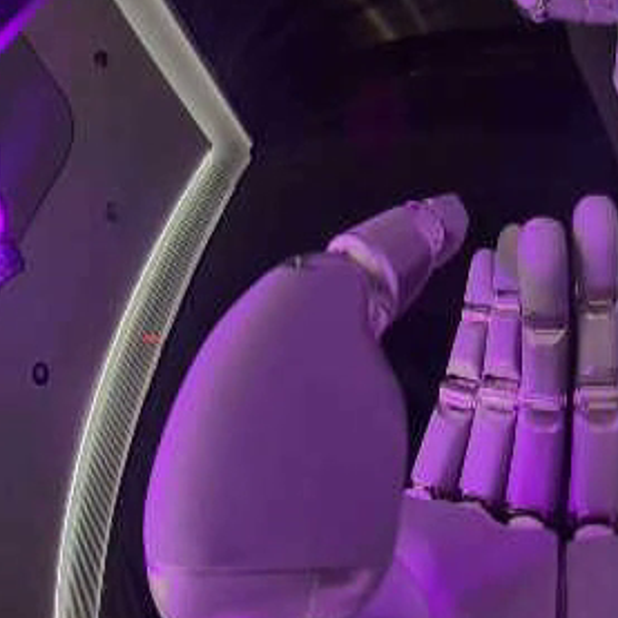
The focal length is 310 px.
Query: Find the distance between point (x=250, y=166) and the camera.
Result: Roughly 5.7 feet from the viewpoint.
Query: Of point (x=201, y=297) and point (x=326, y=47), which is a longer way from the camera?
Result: point (x=201, y=297)
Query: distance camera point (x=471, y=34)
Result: Roughly 2.6 feet.
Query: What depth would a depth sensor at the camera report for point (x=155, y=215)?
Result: Its depth is about 5.2 feet.
